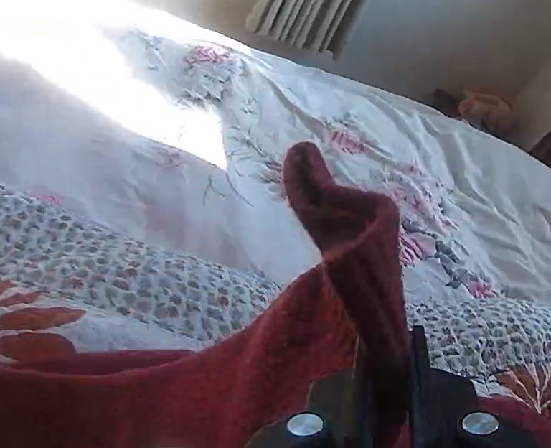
Query: Could you figure out which of the white flowered duvet near (161, 125) and point (357, 14) is farther away?
Result: point (357, 14)
Query: How far away does point (129, 197) sit from the point where this was shot? I need it in cm. No need to be exact. Just the number.
Result: 72
Query: Of point (439, 279) and point (126, 334), which one is farther from the camera?
Result: point (439, 279)
Query: What's the z-distance of point (355, 39) from the camera? I need it in cm. No need to be exact. Just the number.
Result: 171
Query: I'm trying to tell which is farther from the camera, point (218, 131) or point (80, 161).
Result: point (218, 131)
